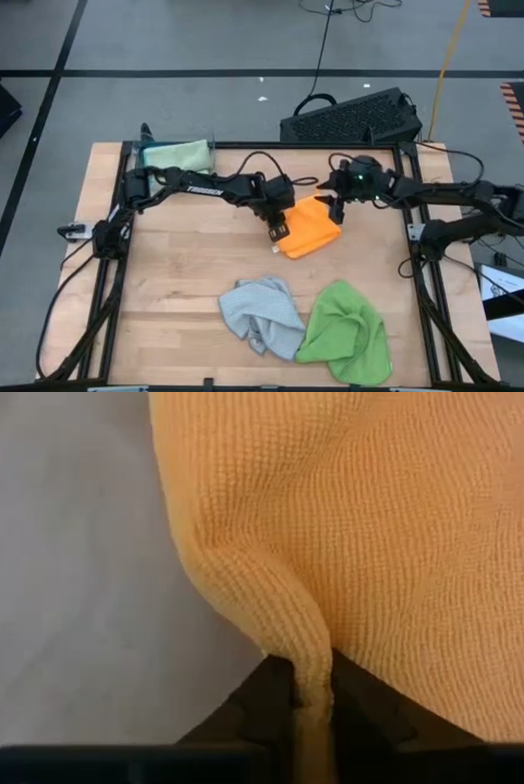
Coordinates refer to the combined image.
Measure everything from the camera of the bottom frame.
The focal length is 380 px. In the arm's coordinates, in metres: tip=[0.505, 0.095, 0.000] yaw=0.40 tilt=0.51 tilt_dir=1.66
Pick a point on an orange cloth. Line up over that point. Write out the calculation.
Orange cloth: pixel (410, 540)
Going straight down, the gripper lands at: (307, 667)
Error right in the picture: about 0.031 m
Error up in the picture: about 0.037 m
Picture right, in the arm's axes = (cos(yaw), sin(yaw)) = (cos(0.40), sin(0.40)) = (0.921, 0.389)
Picture up, in the arm's axes = (-sin(yaw), cos(yaw)) = (-0.389, 0.921)
Move = error right * picture right + error up * picture up = 0.031 * (0.921, 0.389) + 0.037 * (-0.389, 0.921) = (0.014, 0.046) m
Goal = tip + move = (0.505, 0.095) + (0.014, 0.046) = (0.519, 0.141) m
Length of the move = sqrt(0.014^2 + 0.046^2) = 0.048 m
Already lined up (within 0.02 m)? 0.048 >= 0.02, so no
